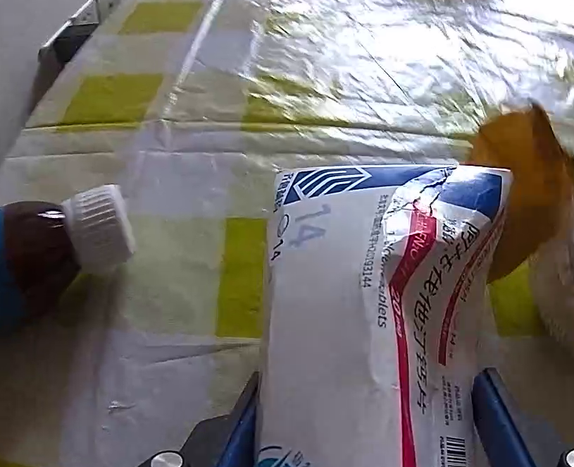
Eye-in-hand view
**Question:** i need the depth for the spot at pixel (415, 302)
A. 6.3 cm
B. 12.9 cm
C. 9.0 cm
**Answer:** C

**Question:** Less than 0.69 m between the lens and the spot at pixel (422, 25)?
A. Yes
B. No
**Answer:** A

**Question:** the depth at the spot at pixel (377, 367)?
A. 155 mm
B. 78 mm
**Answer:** B

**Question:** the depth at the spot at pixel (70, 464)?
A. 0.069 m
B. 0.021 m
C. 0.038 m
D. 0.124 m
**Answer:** D

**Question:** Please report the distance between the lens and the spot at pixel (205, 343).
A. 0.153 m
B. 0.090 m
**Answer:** A

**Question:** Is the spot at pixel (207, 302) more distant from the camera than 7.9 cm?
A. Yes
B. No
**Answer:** A

